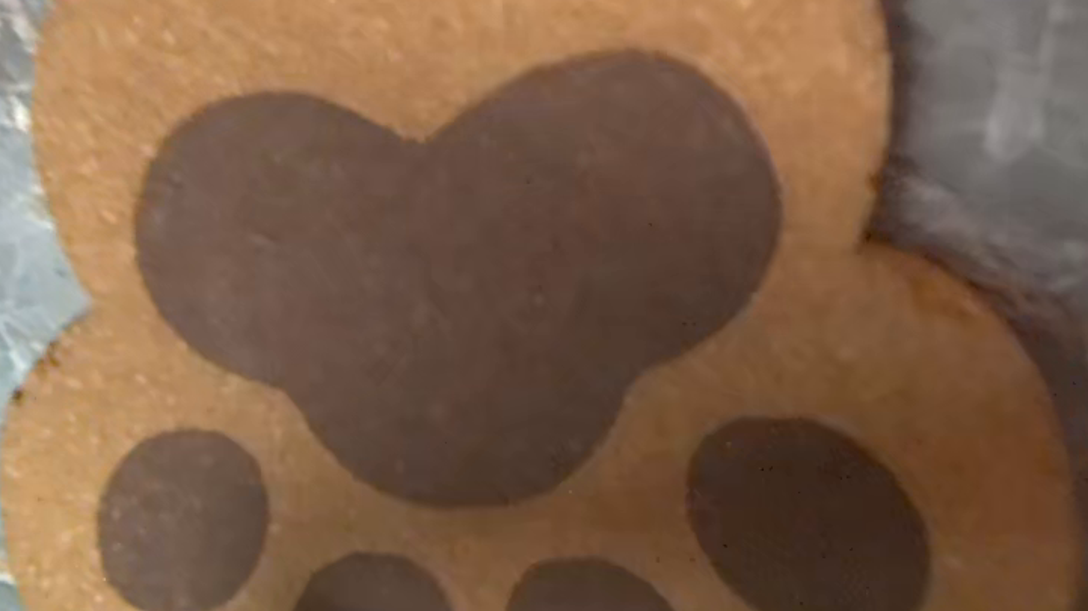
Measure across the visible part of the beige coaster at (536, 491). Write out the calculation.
True span ~ 11.5 cm
Edges: (8, 529), (1016, 341)
Span in pixels = sqrt((1016 - 8)**2 + (529 - 341)**2) = 1025 px
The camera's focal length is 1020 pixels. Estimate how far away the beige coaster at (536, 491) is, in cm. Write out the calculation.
Distance from the camera = focal length * true span / span in pixels = 1020 * 11.5 / 1025 = 11.4 cm
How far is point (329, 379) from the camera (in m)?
0.112
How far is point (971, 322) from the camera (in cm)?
9.6
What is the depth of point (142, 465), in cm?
11.8
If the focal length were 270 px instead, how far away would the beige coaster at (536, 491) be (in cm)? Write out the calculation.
Distance from the camera = focal length * true span / span in pixels = 270 * 11.5 / 1025 = 3.0 cm
